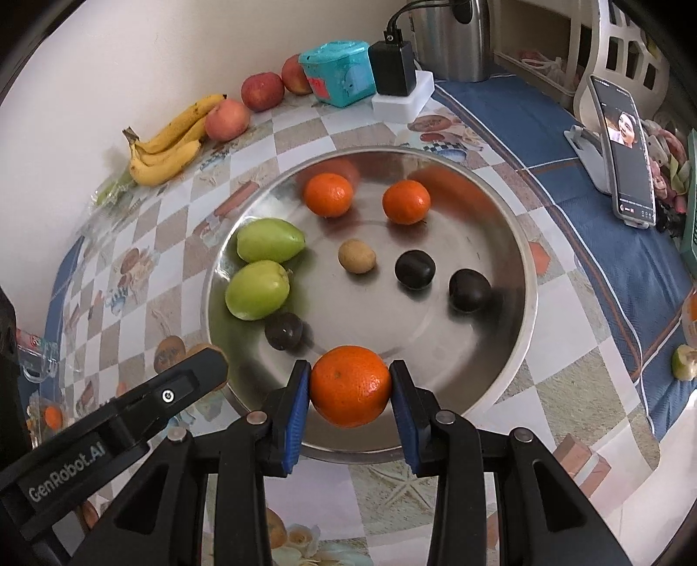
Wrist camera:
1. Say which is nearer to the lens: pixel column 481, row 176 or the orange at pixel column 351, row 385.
the orange at pixel column 351, row 385
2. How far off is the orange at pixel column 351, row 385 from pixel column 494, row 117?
33.4 centimeters
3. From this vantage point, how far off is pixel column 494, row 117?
23.0 centimeters
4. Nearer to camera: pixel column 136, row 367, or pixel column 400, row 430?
pixel column 400, row 430
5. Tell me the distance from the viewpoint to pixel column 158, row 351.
22.0 centimeters
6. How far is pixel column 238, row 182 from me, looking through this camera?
27.7 centimeters
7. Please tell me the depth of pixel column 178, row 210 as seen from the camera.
29.4 centimeters
